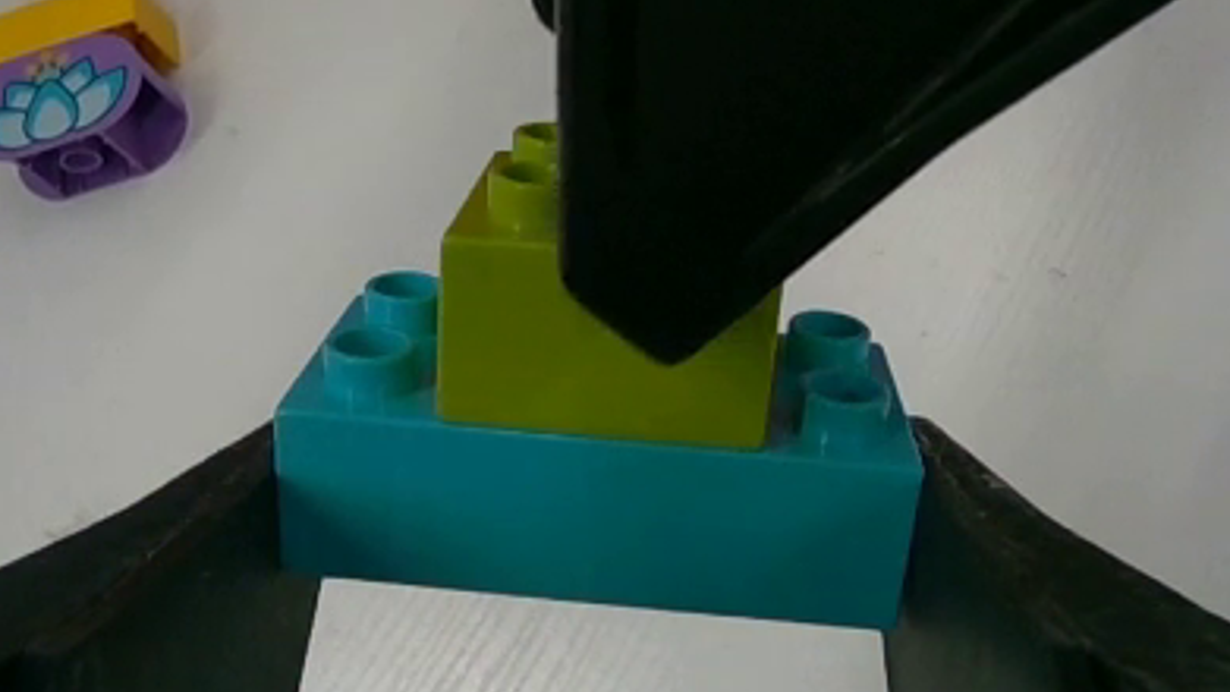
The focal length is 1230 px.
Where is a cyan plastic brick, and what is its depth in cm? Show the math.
Position in the image: (788, 526)
Edge pixels: (279, 416), (920, 477)
Size in the image = √((920 − 279)² + (477 − 416)²) = 644 px
Actual size ≈ 6.2 cm
Distance from the camera = focal length × actual size ÷ size in the image = 1230 × 6.2 ÷ 644 = 11.8 cm
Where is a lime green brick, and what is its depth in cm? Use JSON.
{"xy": [530, 366], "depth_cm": 11.6}
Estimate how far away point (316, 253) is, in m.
0.394
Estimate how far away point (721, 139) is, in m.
0.086
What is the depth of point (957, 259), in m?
0.360
